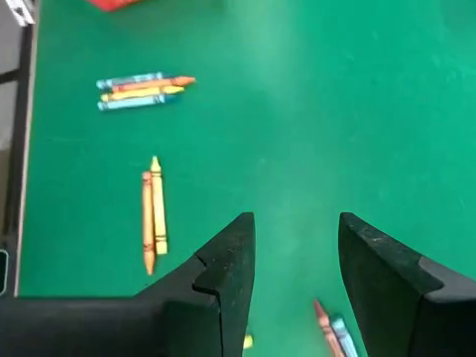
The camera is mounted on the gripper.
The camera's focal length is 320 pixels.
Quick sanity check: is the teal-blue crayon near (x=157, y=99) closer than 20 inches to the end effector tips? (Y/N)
Y.

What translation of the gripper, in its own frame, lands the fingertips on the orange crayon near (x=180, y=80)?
Left: 4.0 inches, up: 1.2 inches, forward: 9.6 inches.

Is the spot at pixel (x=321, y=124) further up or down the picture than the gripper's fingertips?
Up.

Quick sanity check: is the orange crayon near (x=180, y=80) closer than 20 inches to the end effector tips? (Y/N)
Y.

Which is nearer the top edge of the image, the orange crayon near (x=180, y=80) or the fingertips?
The orange crayon near (x=180, y=80).

